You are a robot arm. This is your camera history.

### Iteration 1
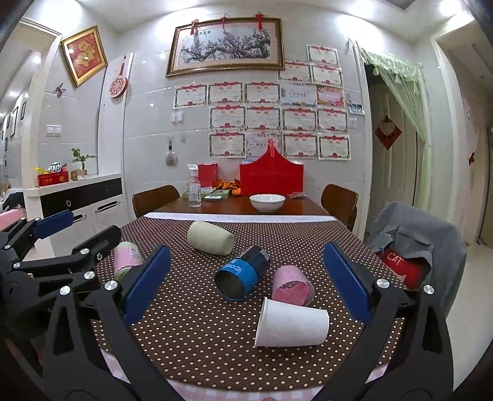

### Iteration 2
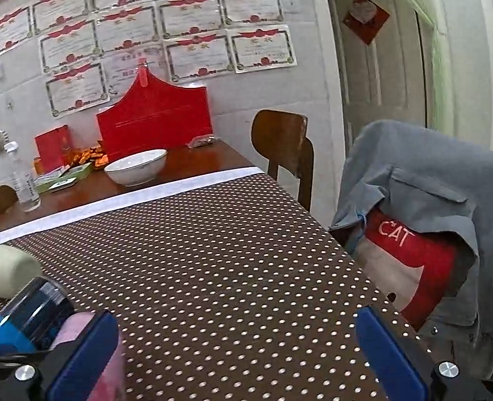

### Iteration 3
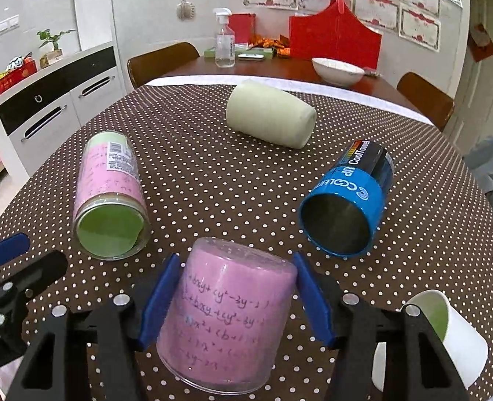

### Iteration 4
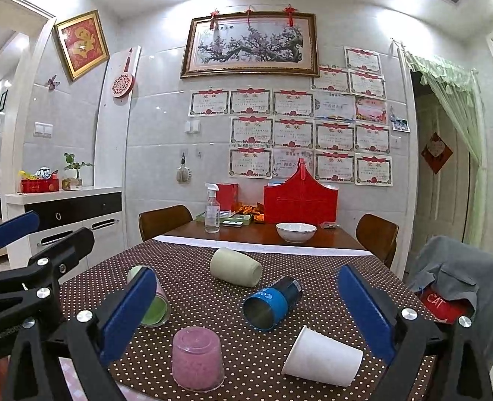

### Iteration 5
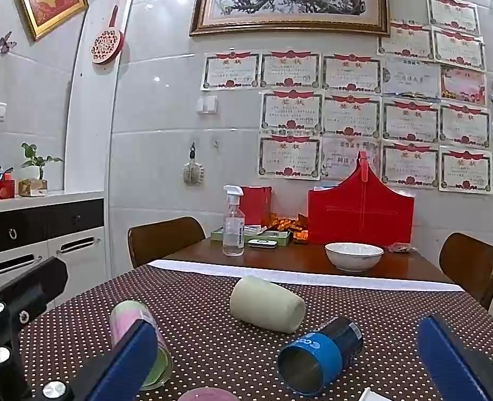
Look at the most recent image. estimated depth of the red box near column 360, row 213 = 1191mm
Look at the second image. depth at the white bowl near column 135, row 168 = 664mm
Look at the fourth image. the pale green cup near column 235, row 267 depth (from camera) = 498mm
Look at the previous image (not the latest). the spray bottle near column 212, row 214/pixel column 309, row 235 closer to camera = pixel column 309, row 235
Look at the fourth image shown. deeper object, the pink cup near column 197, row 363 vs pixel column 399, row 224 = pixel column 399, row 224
